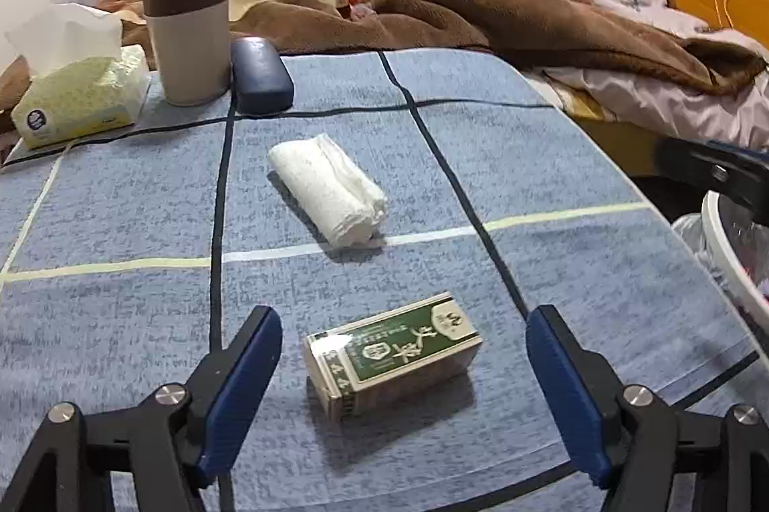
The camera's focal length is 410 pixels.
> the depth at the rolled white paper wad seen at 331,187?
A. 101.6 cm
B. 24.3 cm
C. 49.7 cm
B
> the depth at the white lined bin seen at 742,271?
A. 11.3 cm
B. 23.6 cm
B
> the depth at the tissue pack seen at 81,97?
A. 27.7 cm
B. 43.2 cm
A
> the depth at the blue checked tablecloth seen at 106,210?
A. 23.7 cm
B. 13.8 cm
A
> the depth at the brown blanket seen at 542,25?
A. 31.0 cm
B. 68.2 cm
B
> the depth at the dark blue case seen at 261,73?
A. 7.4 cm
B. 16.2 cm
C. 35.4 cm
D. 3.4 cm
C
